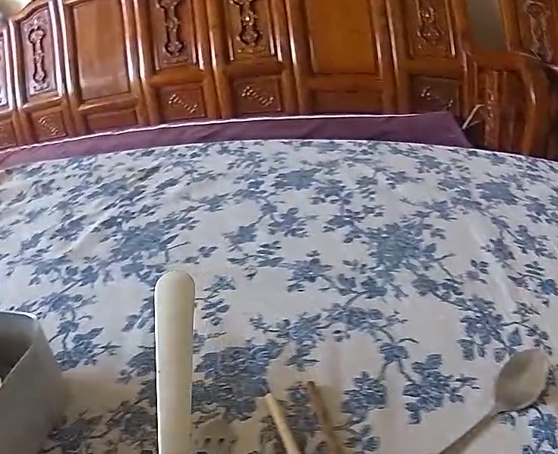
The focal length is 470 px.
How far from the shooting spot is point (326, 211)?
0.45 m

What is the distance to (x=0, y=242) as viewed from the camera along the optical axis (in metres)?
0.47

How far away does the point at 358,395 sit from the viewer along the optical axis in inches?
9.70

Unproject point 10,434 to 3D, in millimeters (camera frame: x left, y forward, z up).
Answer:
(134, 189, -100)

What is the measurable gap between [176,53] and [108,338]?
116.7cm

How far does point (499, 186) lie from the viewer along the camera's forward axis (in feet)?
1.67

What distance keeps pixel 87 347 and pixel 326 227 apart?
233mm

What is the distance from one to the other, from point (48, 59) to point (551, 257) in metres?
1.51

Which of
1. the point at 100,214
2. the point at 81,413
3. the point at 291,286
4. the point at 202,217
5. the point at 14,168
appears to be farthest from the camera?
the point at 14,168

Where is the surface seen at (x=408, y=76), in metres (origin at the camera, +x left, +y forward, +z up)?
(-0.356, 1.188, 0.415)

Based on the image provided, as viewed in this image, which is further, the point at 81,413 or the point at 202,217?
the point at 202,217

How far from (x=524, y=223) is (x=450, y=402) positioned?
10.38 inches

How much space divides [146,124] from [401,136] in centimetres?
74.8

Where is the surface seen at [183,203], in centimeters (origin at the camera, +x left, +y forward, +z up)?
(10.1, 49.6, 2.6)

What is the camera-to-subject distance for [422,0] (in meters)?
1.13

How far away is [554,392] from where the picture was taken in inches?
9.37

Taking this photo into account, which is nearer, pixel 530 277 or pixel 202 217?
pixel 530 277

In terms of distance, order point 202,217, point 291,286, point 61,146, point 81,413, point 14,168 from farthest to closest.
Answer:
point 61,146, point 14,168, point 202,217, point 291,286, point 81,413

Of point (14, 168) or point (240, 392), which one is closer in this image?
point (240, 392)

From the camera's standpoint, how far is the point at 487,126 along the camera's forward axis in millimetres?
962

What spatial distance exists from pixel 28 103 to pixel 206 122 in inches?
26.75

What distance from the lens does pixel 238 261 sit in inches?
14.92

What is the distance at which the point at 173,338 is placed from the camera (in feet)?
0.42
